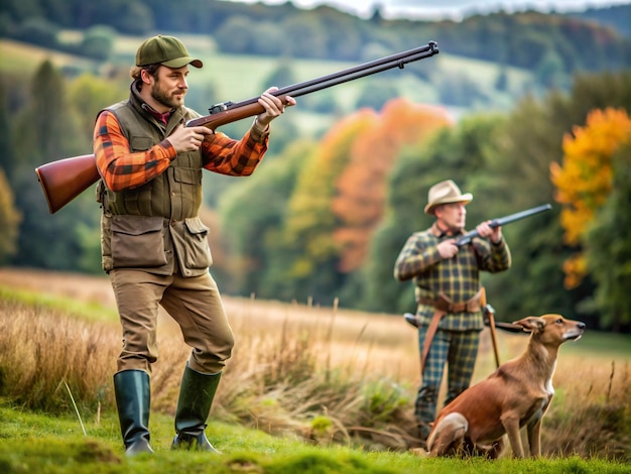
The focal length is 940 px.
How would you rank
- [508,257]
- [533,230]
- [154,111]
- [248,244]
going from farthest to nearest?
[248,244]
[533,230]
[508,257]
[154,111]

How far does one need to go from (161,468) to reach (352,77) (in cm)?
316

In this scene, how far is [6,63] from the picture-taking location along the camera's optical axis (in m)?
73.5

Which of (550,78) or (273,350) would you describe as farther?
(550,78)

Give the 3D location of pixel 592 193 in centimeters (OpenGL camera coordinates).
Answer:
(1101, 174, -3750)

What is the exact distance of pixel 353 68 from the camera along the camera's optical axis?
6.77 meters

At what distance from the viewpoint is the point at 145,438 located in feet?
19.8

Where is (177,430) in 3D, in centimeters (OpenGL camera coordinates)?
(-98, -138, -674)

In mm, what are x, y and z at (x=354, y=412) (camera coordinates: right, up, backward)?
(397, -1801, -9648)

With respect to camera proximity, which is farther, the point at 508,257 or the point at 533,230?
the point at 533,230

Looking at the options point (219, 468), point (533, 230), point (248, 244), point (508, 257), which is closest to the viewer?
point (219, 468)

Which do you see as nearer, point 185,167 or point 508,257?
point 185,167

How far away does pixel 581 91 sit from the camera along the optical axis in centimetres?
4325

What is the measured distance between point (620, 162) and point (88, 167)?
31.1 m

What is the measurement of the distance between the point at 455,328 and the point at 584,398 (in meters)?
2.01

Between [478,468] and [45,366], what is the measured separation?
3752 millimetres

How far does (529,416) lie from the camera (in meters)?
7.36

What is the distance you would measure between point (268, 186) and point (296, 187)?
10.6ft

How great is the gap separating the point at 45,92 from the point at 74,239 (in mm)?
10983

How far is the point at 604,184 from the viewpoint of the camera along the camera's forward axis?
123ft

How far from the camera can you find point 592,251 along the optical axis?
34.8 m

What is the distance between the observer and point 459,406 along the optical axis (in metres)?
7.52

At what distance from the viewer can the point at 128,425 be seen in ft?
19.8
